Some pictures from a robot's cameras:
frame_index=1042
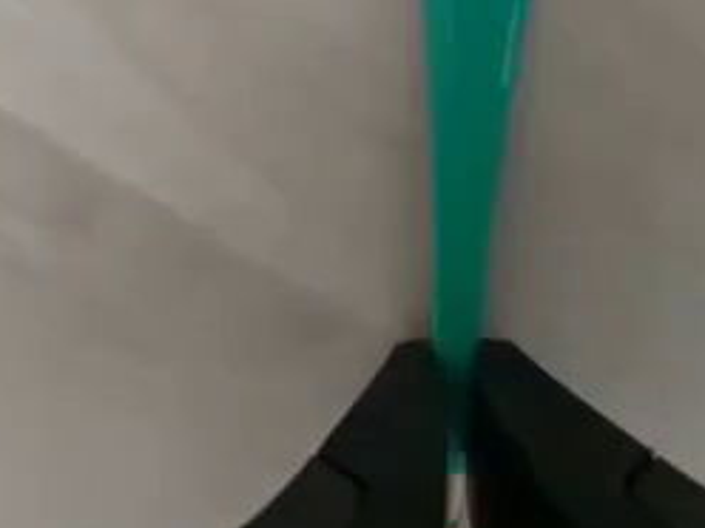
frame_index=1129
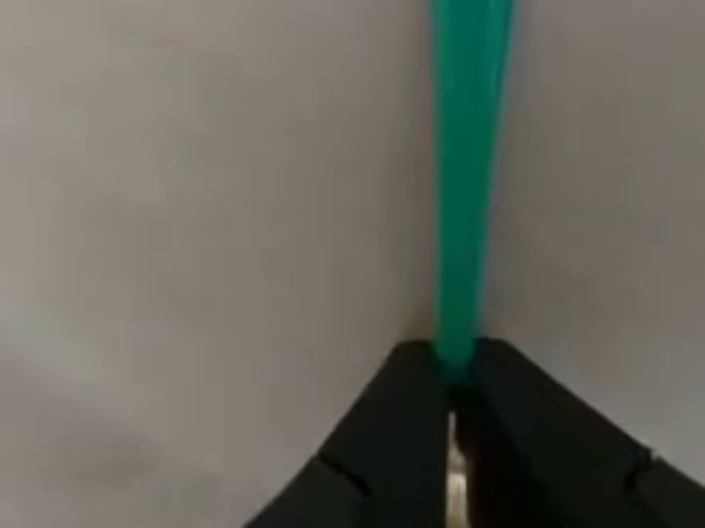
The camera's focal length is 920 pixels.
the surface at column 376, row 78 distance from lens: 101mm.
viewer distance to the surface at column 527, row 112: 101mm.
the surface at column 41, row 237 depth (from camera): 110mm.
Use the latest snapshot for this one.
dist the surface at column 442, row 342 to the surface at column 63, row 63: 53mm.
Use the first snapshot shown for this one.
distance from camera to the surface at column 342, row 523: 64mm.
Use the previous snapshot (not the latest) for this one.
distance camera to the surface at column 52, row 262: 110mm.
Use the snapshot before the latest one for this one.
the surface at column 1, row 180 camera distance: 108mm.
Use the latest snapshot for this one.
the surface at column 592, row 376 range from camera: 111mm.
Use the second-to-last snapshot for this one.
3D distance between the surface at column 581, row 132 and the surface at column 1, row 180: 67mm.
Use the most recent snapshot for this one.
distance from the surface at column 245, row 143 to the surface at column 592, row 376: 50mm.
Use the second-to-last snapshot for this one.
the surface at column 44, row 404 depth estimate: 117mm.
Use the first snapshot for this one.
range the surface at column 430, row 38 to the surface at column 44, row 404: 66mm.
